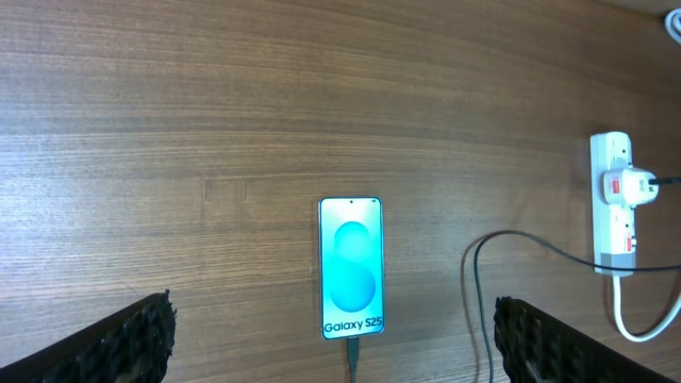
The distance separating the phone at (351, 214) from the fingertips is 27 cm.
